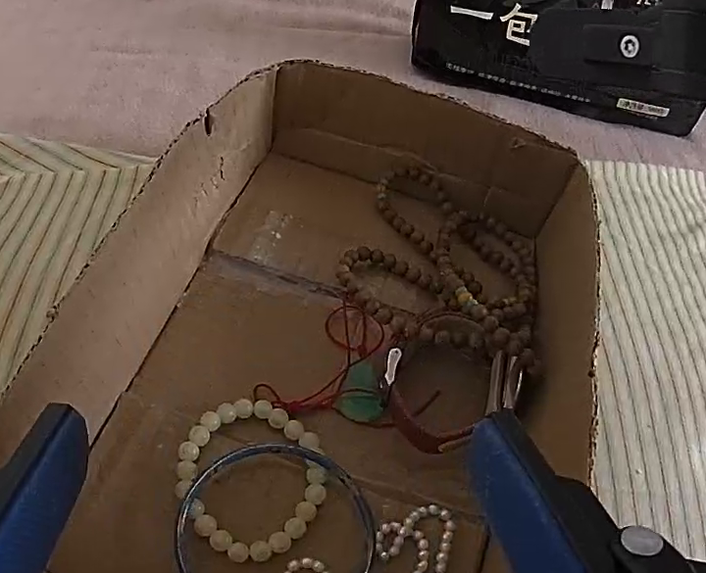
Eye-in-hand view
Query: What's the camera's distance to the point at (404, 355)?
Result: The point at (404, 355) has a depth from the camera of 0.247 m.
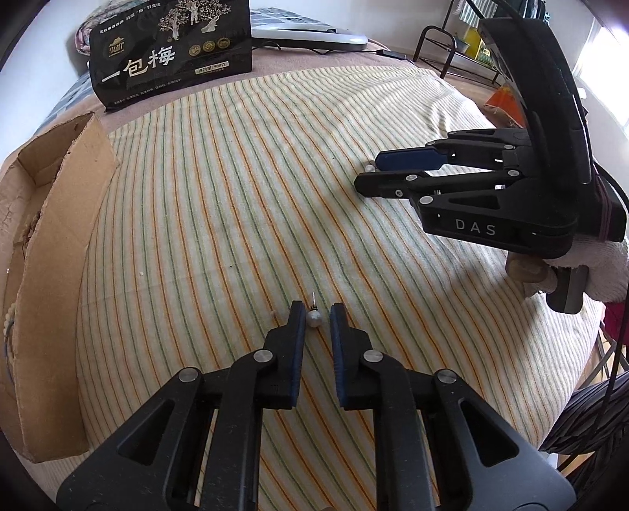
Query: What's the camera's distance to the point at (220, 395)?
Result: The point at (220, 395) has a depth from the camera of 0.064 m.
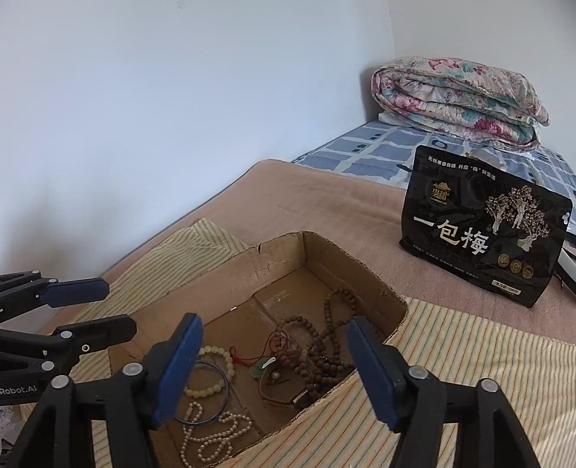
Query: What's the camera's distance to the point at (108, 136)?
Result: The point at (108, 136) has a depth from the camera of 0.352 m.
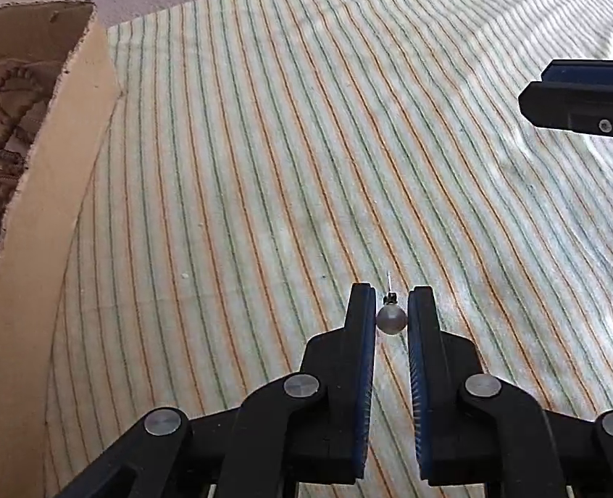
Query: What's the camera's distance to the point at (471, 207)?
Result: The point at (471, 207) has a depth from the camera of 0.205 m.
